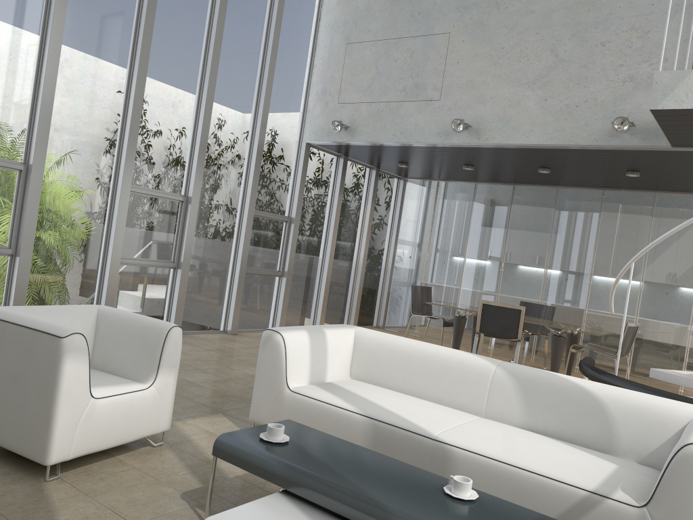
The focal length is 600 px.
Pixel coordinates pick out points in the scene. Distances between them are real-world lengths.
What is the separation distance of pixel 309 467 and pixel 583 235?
7.44 metres

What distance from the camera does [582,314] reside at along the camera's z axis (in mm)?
8680

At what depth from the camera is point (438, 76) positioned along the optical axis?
23.7ft

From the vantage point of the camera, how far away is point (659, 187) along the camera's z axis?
7.94m

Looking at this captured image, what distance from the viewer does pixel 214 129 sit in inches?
282

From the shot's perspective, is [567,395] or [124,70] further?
[124,70]

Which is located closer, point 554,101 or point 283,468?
point 283,468

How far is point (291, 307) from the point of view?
8725 mm

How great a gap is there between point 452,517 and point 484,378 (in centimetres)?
170

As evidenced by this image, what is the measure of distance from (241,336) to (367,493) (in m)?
5.58

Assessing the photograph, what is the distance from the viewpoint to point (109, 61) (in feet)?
19.6

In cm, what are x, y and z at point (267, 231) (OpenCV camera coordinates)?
(-107, -39, 812)

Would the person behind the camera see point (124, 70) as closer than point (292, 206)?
Yes

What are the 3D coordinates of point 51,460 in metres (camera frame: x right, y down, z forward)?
(-1.35, 0.92, 2.75)

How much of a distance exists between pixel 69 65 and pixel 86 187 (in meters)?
1.16

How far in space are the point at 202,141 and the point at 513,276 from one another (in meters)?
5.15

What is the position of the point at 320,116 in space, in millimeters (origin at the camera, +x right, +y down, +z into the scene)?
(-358, -1966, 8245)

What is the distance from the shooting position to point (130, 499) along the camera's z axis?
272 centimetres

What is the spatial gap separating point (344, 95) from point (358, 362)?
4.80 meters

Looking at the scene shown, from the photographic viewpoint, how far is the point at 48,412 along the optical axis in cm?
275

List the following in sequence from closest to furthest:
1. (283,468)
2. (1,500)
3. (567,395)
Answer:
(283,468)
(1,500)
(567,395)

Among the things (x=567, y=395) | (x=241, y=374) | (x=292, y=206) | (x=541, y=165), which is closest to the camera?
(x=567, y=395)

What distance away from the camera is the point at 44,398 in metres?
2.76
